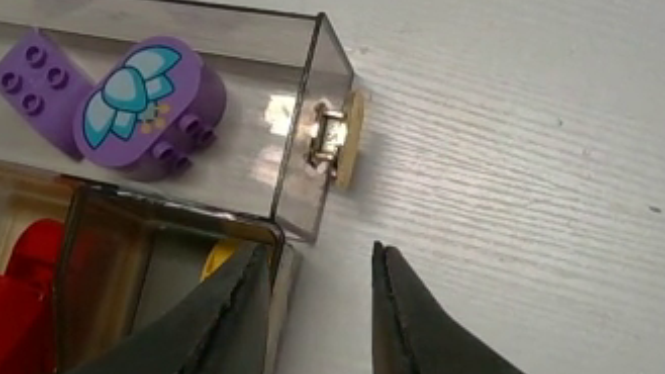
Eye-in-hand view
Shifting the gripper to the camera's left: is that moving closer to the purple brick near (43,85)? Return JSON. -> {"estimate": "yes"}
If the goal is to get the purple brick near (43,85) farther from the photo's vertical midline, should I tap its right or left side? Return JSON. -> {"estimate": "right"}
